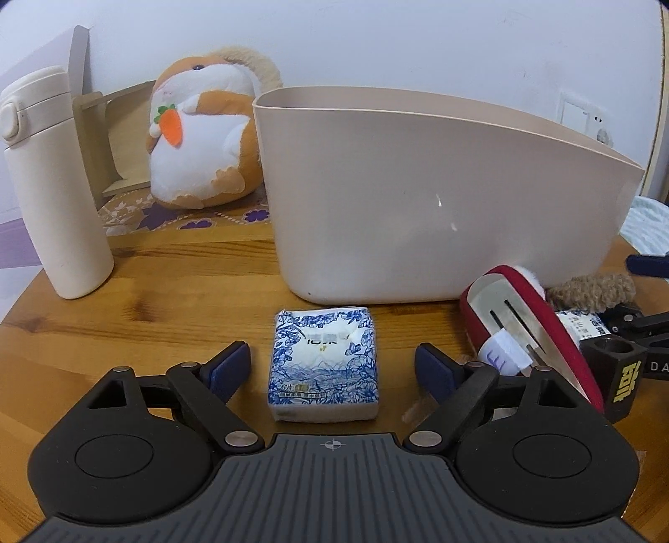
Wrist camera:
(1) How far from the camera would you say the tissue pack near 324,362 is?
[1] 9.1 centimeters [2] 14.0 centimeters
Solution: [2] 14.0 centimeters
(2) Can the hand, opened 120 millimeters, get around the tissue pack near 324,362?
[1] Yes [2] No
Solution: [1] Yes
